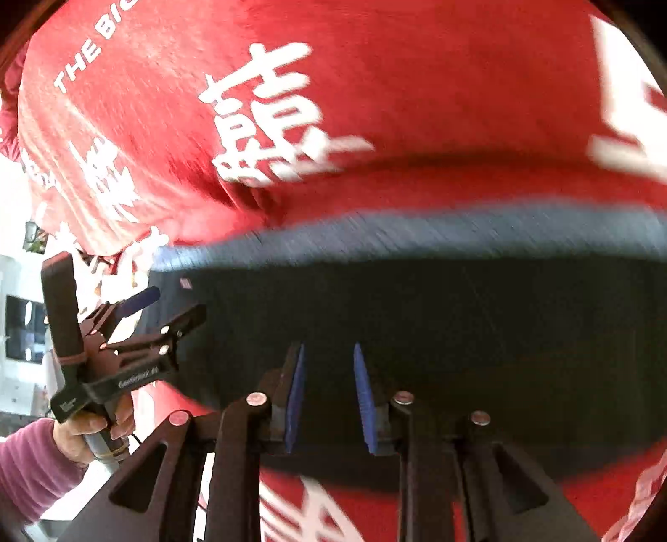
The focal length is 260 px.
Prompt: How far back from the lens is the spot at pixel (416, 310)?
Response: It's roughly 16.3 cm from the lens.

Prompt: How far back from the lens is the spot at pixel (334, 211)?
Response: It's roughly 24.5 cm from the lens.

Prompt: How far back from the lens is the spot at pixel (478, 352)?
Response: It's roughly 13.4 cm from the lens.

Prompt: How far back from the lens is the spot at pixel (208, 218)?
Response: It's roughly 35.8 cm from the lens.

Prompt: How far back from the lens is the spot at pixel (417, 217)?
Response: It's roughly 18.3 cm from the lens.

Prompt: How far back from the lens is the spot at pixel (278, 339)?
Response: It's roughly 21.4 cm from the lens.

